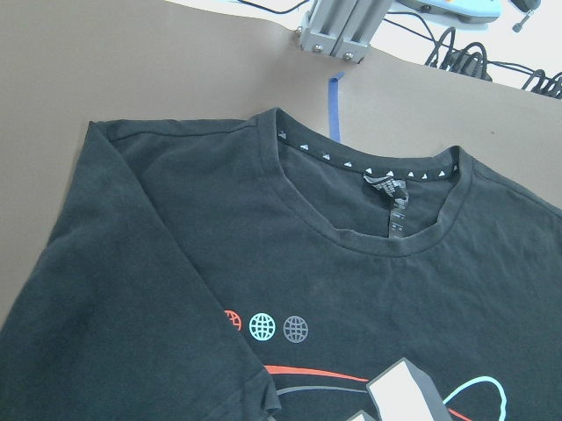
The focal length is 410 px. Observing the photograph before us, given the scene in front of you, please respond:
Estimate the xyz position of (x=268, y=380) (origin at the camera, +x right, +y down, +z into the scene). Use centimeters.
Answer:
(-0.8, 10.3, 25.0)

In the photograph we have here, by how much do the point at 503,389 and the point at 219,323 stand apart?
0.706ft

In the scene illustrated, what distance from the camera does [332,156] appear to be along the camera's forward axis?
35.2 cm

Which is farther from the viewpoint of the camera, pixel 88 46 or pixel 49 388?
pixel 88 46

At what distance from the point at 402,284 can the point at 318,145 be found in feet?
0.442

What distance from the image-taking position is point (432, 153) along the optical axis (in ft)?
1.299

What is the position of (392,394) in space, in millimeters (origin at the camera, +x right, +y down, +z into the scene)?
(74, 122, 275)

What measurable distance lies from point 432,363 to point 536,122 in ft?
1.084

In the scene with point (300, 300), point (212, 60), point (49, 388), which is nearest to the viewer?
point (49, 388)

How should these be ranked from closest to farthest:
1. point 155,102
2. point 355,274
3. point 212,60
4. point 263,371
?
point 263,371, point 355,274, point 155,102, point 212,60

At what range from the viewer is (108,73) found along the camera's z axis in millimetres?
330

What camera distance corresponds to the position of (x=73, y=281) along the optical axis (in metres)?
0.244

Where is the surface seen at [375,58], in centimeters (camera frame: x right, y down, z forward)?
(9.9, -16.3, 43.0)

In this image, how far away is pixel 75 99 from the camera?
12.23 inches

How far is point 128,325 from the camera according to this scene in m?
0.245

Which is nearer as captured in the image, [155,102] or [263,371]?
[263,371]

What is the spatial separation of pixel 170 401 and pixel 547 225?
1.208 ft

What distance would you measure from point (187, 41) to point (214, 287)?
230 mm

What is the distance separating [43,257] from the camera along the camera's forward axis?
9.68 inches

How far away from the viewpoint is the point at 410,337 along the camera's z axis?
11.74 inches

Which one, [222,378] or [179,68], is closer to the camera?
[222,378]

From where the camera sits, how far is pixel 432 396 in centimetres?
28.2

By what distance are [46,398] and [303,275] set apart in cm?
17.0
